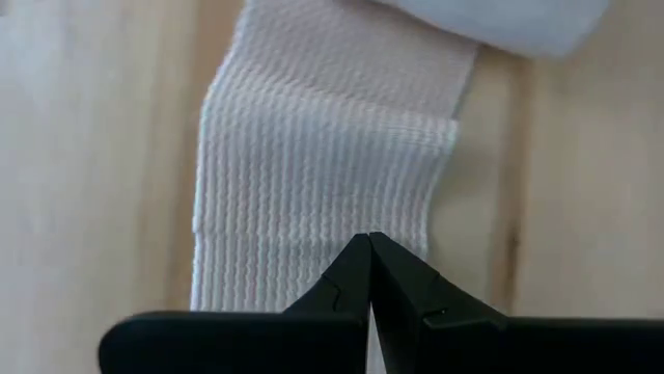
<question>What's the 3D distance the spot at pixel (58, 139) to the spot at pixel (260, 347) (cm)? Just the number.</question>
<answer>11.3</answer>
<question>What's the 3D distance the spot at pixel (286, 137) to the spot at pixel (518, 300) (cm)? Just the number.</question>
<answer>9.6</answer>
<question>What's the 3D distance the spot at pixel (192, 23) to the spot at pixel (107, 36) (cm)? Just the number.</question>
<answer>2.8</answer>
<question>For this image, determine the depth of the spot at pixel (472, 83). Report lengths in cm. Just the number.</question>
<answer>11.5</answer>
